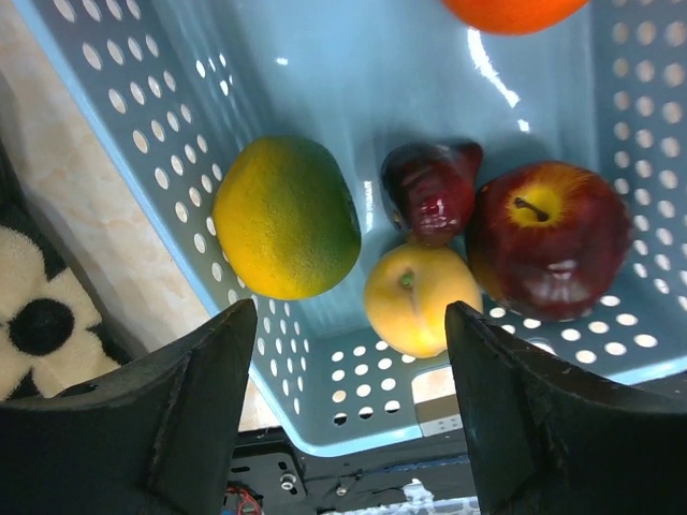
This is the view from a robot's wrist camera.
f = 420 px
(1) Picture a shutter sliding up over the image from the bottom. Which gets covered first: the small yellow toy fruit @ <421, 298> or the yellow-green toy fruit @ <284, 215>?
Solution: The small yellow toy fruit.
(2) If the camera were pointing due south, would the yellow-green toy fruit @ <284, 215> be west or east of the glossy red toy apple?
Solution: East.
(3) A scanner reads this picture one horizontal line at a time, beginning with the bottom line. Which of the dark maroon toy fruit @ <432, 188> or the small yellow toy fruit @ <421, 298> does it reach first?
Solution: The small yellow toy fruit.
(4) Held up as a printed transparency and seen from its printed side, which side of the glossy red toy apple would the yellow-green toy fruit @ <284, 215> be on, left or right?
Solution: Left.
